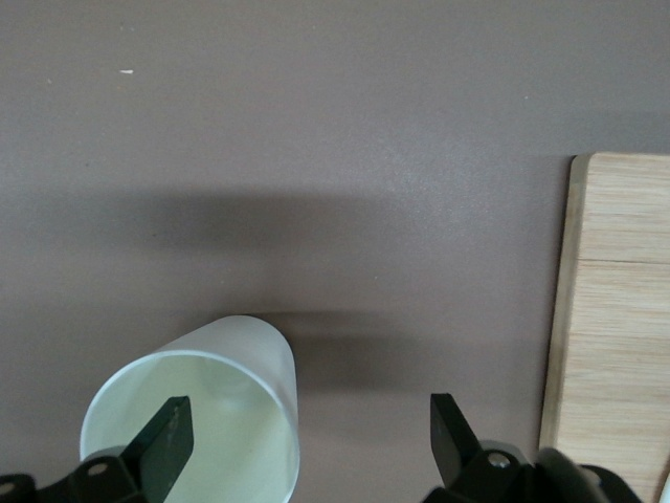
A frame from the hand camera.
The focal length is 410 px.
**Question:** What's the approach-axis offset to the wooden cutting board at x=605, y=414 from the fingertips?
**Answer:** 38 millimeters.

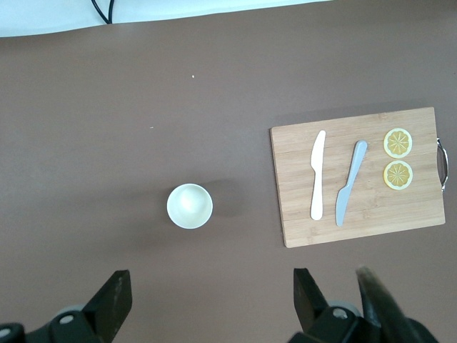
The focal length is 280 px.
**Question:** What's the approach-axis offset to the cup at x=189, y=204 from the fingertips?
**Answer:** 372 millimeters.

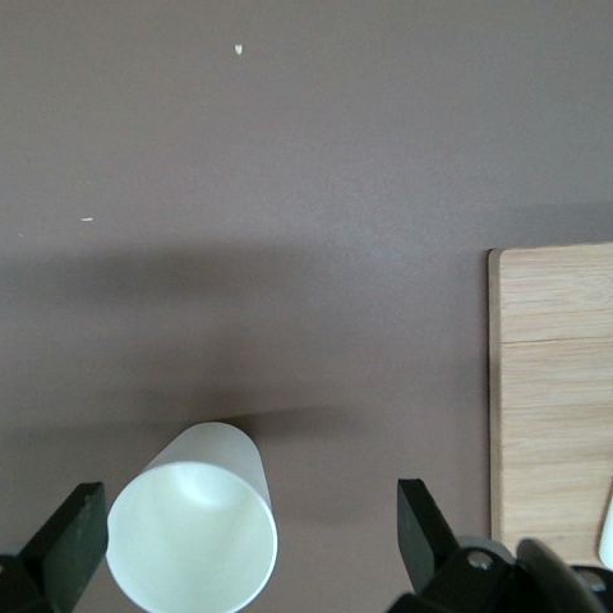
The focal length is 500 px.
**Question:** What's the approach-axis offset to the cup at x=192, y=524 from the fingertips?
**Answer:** 106 millimeters.

